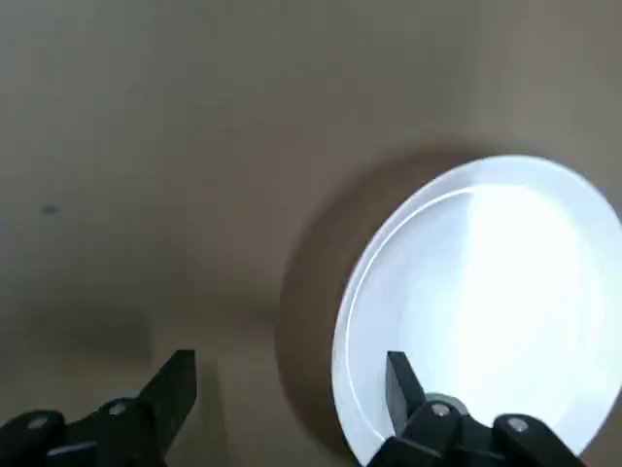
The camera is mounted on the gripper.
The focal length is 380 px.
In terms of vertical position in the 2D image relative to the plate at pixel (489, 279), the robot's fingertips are further down.
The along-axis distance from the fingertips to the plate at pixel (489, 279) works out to 2.2in.
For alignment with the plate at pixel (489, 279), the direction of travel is right.
